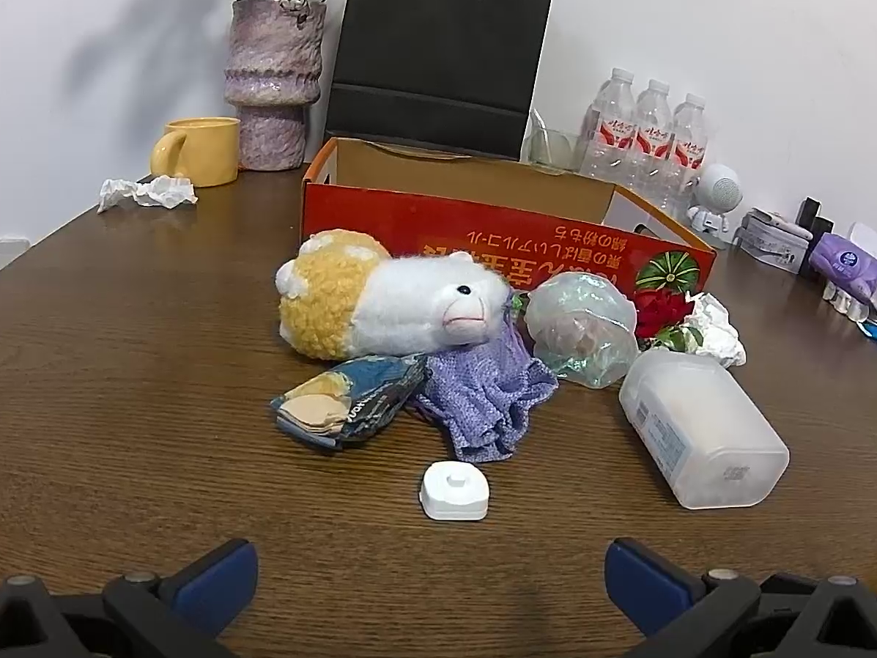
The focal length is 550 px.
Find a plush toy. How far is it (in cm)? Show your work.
Location: (352, 300)
Opposite edges: (280, 299), (504, 281)
Size in pixels = sqrt((504 - 280)^2 + (299 - 281)^2) = 225 px
Physical size: about 11.6 cm
Depth = focal length * physical size / size in pixels = 550 * 11.6 / 225 = 28.4 cm
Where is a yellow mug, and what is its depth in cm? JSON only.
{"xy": [201, 147], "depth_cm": 54.0}
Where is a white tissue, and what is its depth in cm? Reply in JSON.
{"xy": [164, 190], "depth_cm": 50.7}
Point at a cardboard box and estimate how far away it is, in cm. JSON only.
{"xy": [535, 223], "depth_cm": 37.4}
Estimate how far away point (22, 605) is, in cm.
7.0
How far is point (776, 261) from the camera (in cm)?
77.8
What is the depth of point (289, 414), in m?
0.236
